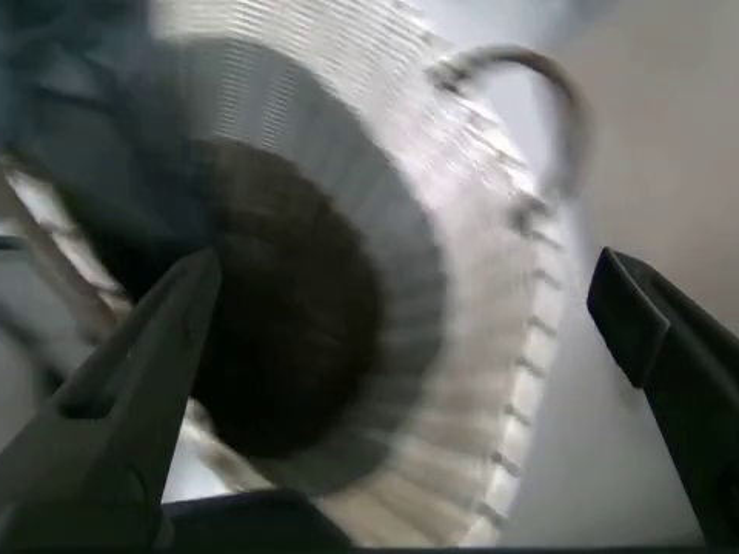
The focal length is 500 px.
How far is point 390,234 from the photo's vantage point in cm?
60.3

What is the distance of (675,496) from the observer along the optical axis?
920 mm

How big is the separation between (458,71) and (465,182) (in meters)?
0.10

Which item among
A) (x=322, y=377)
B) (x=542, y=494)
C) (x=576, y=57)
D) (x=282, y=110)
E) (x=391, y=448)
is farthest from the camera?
(x=576, y=57)

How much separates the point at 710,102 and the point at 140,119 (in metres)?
0.87

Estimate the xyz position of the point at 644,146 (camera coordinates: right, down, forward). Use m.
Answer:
(0.504, -0.239, 0.906)

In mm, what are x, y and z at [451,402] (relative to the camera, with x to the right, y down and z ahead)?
(71, 109, 431)

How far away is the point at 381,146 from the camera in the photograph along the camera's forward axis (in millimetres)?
529

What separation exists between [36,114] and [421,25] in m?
0.28

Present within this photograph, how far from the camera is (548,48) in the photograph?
3.547ft

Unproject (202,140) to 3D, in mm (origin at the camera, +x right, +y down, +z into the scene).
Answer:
(-207, -168, 611)

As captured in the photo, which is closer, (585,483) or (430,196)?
(430,196)

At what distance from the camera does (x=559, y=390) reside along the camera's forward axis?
88.9cm

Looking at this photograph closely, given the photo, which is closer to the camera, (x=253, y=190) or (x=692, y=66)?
(x=253, y=190)

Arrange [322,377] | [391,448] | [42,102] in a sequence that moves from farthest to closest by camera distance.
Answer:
[322,377] > [391,448] > [42,102]

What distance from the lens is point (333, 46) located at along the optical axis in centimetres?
47.7

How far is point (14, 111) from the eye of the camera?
0.24 metres

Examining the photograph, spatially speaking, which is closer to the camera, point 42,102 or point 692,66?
point 42,102

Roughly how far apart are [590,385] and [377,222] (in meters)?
0.57

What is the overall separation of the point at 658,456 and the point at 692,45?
2.417 feet

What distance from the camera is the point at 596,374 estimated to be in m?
0.93

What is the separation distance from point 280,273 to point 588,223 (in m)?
0.65

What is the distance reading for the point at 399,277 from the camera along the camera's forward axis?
61.1 cm
